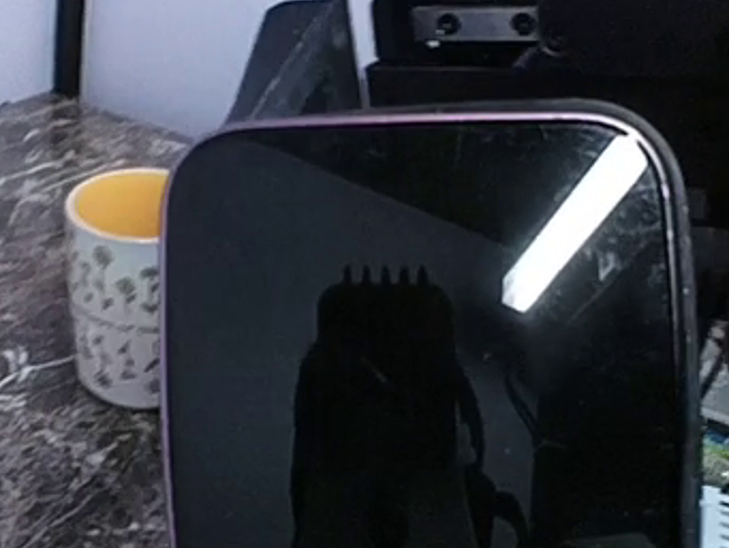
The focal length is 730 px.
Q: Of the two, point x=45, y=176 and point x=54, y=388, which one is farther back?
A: Point x=45, y=176
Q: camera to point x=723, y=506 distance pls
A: About 0.410 m
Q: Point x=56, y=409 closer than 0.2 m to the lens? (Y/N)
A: N
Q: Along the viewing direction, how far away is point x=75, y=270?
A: About 0.379 m
